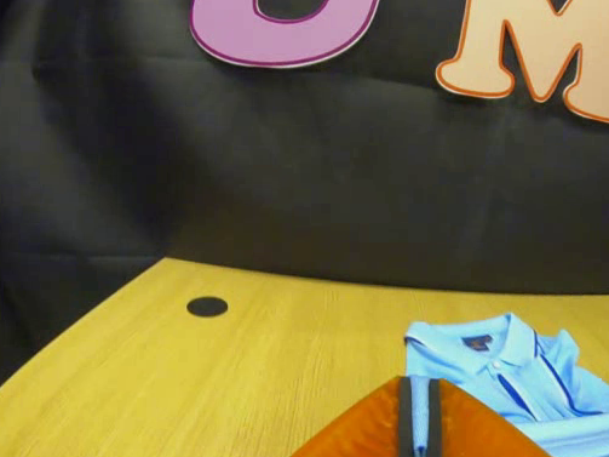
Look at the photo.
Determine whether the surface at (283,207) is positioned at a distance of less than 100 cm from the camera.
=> Yes
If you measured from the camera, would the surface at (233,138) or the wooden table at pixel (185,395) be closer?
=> The wooden table at pixel (185,395)
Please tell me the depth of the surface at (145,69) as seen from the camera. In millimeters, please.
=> 504 mm
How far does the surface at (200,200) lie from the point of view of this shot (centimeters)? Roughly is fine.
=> 57 cm
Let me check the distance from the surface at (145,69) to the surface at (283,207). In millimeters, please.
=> 321 mm
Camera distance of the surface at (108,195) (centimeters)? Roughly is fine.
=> 58 cm
